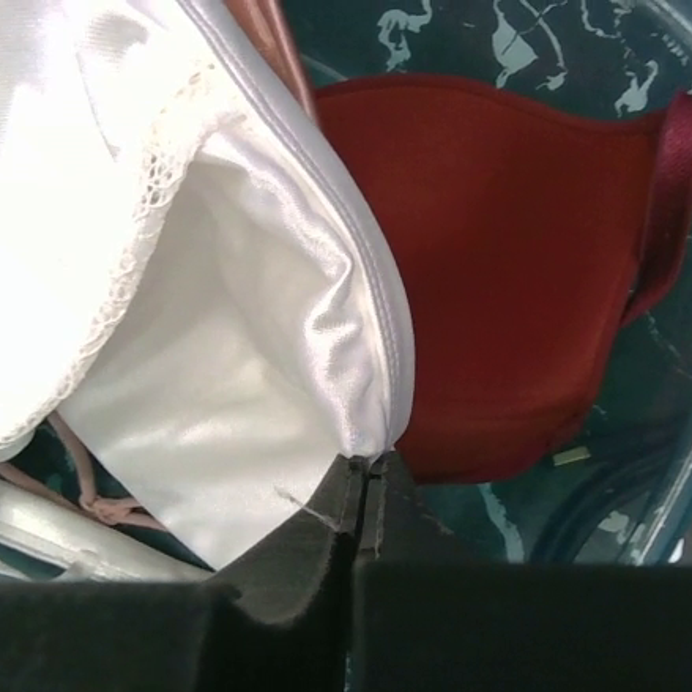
Input: If air were blown at the blue basket located at (596, 55) from the outside inward toward the photo's middle, which way would the blue basket located at (596, 55) be pushed, right or left?
Output: Left.
Input: Rotating the image by a full turn, which half holds the white cloth located at (52, 224), left or right?
Output: Left.
Input: If someone blew on the blue basket located at (596, 55) from the side facing the middle of the photo, which way would it drift in the image, left or right?
Output: Right.
Input: On a centred gripper, which side is a bumper pad against the white cloth located at (52, 224) least needed, right or left?
Output: Right.
